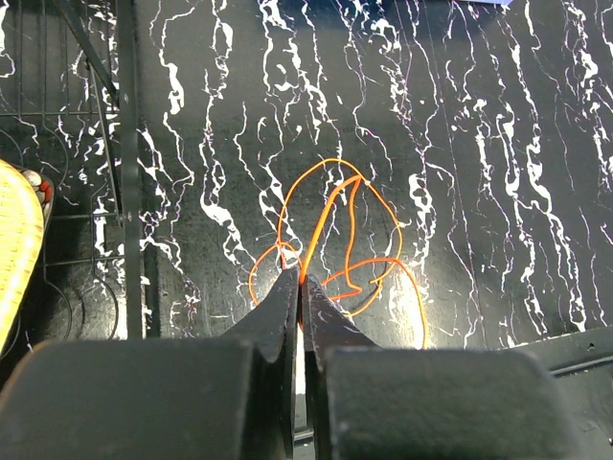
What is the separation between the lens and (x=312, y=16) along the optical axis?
411 millimetres

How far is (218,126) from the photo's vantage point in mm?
363

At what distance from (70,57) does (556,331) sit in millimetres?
581

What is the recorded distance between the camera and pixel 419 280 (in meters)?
0.39

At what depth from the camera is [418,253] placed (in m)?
0.40

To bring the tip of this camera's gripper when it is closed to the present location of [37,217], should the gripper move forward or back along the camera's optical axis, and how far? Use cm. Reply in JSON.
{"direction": "forward", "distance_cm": 10.9}

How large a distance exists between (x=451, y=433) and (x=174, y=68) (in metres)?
0.40

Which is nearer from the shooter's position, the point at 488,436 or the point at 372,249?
the point at 488,436

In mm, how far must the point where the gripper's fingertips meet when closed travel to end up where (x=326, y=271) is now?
220

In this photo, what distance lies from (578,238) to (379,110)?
29.7 cm

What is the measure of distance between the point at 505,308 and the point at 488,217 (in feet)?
0.34

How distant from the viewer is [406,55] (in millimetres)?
436

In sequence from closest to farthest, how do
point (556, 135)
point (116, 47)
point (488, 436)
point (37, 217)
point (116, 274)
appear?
point (488, 436), point (37, 217), point (116, 274), point (116, 47), point (556, 135)

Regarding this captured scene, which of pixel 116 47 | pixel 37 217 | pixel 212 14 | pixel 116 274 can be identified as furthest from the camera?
pixel 212 14

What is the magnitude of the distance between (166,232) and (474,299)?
32.7cm

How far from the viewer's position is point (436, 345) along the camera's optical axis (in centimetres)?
38.7

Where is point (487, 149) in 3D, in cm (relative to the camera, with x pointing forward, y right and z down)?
(44.4, 21.4, -10.0)

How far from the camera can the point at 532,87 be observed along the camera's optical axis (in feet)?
1.58

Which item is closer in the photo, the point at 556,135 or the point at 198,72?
the point at 198,72

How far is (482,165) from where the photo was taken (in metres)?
0.44

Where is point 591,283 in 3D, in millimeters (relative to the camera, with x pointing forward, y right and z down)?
(454, 349, 61)

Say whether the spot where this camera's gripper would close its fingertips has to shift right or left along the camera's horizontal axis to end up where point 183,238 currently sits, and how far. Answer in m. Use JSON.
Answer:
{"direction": "left", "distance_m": 0.111}

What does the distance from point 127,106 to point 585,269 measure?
1.764 ft

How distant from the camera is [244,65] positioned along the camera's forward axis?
1.247 ft

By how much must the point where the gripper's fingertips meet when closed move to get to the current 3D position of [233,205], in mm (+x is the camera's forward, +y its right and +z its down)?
(205, -69, -46)

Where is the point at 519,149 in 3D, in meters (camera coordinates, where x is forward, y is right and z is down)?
(0.458, 0.262, -0.103)

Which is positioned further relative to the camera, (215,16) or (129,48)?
(215,16)
